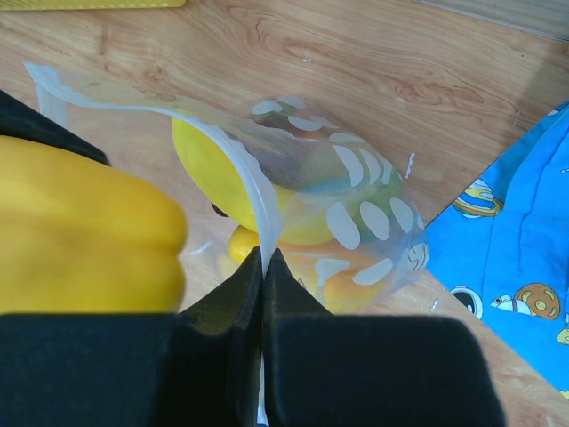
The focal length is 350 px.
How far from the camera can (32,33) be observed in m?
0.46

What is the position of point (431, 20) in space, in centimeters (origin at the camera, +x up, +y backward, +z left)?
(18.7, -33.6, -14.7)

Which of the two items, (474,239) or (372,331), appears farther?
(474,239)

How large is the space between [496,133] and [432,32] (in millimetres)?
117

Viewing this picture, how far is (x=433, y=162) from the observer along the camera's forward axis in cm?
34.2

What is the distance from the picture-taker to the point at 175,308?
11.8cm

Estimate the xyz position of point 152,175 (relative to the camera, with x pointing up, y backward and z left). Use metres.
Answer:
(0.044, -0.423, 0.158)

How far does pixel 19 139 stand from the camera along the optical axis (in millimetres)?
105

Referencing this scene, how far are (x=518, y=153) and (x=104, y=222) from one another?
13.87 inches

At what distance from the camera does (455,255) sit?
339 millimetres

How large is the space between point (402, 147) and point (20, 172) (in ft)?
1.06

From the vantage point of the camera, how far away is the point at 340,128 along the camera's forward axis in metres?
0.35

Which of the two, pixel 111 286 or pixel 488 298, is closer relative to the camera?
pixel 111 286

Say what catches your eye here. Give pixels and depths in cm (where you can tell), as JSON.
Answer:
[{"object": "blue patterned cloth", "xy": [507, 249], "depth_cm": 32.3}, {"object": "thin white zipper", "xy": [242, 173]}]

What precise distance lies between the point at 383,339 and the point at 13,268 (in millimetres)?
96

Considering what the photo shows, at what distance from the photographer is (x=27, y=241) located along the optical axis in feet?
0.30

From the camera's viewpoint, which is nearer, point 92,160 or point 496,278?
point 92,160

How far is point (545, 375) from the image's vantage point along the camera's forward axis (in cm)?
32.3
